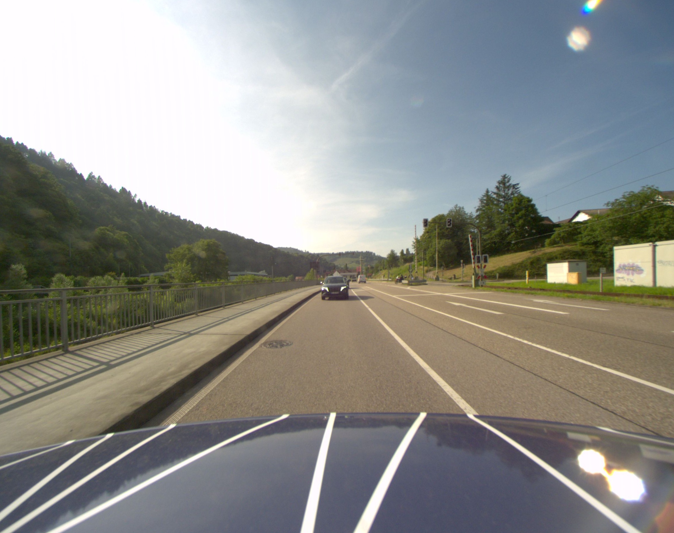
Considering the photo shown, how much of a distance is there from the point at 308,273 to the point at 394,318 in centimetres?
5050

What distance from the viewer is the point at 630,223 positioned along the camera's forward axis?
47.0m

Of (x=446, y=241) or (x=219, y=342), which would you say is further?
(x=446, y=241)

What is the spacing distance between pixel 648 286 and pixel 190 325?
2747cm

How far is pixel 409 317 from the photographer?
10.6 m

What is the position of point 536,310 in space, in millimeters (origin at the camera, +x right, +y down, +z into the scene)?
(8142, 1831, 11026)

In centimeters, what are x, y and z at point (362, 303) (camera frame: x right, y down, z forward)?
(152, 234, 1681)

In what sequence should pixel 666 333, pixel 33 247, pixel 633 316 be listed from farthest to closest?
pixel 33 247, pixel 633 316, pixel 666 333

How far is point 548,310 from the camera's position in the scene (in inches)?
432

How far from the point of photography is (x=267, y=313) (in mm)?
11035

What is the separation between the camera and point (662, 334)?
21.4 feet

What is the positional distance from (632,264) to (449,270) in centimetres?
5375

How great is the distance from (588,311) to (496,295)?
7860 millimetres

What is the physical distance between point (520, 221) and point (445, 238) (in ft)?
62.2

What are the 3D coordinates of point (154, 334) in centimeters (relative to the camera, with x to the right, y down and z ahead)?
(-505, 186, 716)

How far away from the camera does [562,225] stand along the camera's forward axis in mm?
56955

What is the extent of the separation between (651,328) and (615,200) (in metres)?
60.5

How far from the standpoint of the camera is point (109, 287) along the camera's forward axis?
53.0 metres

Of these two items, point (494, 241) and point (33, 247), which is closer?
point (494, 241)

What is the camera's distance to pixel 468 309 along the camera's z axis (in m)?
12.2

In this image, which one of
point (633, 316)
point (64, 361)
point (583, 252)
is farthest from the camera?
point (583, 252)

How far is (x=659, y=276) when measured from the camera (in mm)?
17645
